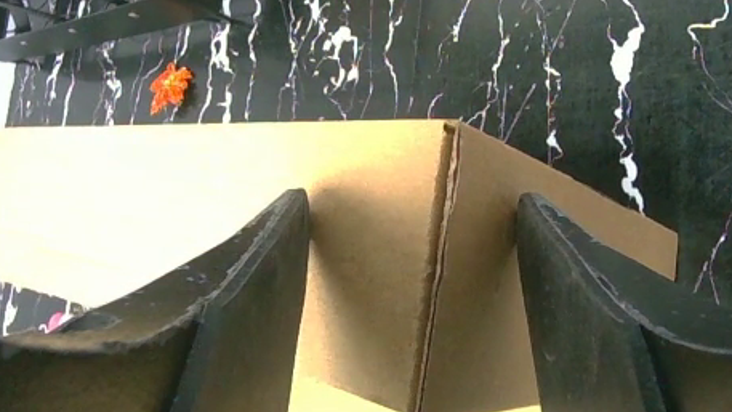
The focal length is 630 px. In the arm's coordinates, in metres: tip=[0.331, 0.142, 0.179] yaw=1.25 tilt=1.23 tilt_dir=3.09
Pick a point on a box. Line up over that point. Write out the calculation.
Box: pixel (79, 214)
Where the gripper would land: (413, 207)
Gap right in the picture ≈ -0.132 m
Gap up in the picture ≈ 0.008 m
Picture right, in the arm's axes = (cos(yaw), sin(yaw)) = (cos(1.25), sin(1.25)) = (0.315, 0.949)
Picture up, in the arm's axes = (-sin(yaw), cos(yaw)) = (-0.949, 0.315)
Move = gap right · picture right + gap up · picture up = -0.132 · (0.315, 0.949) + 0.008 · (-0.949, 0.315) = (-0.049, -0.123) m
Target = tip + move = (0.331, 0.142) + (-0.049, -0.123) = (0.282, 0.019) m
Distance to move = √((-0.049)² + (-0.123)²) = 0.132 m
Lined up to begin with (within 0.02 m)? 0.132 ≥ 0.02, so no
